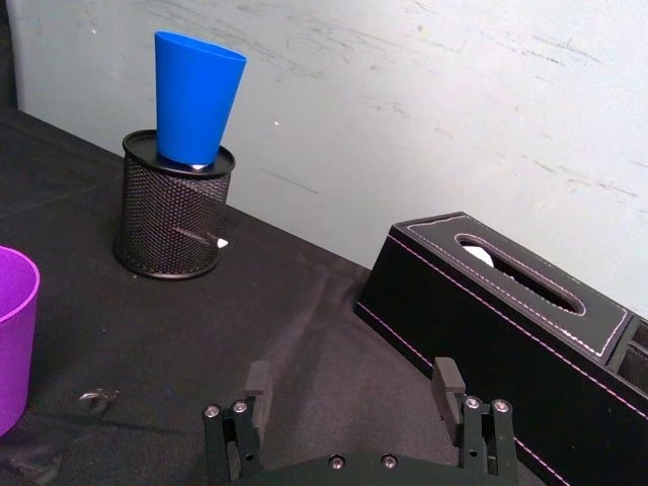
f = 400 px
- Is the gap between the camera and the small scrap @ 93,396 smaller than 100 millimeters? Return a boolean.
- false
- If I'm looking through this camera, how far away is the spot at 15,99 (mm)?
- 847 millimeters
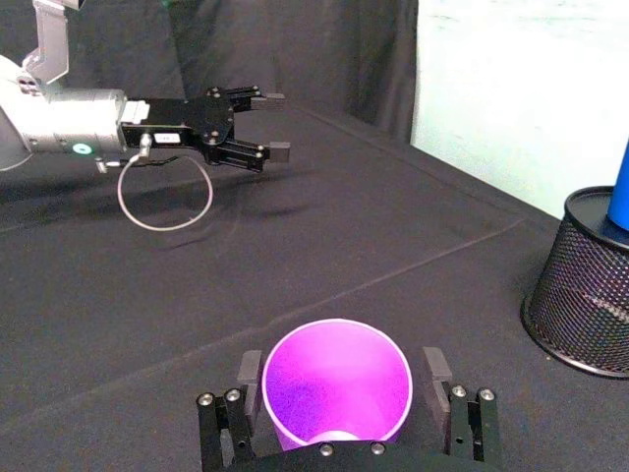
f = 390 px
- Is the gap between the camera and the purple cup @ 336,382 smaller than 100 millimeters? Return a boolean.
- false
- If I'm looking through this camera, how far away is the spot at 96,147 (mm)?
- 343 millimeters
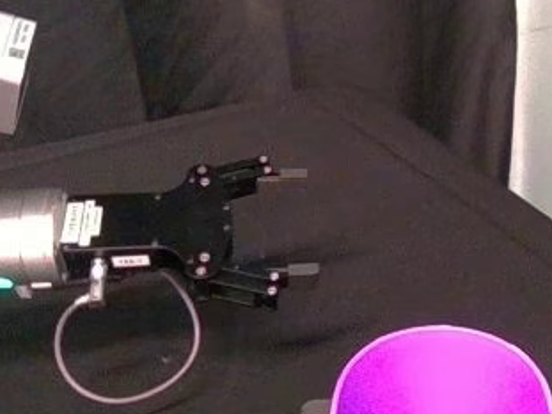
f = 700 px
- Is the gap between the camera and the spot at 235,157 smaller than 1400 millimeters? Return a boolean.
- true
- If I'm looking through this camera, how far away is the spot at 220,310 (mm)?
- 548 millimeters
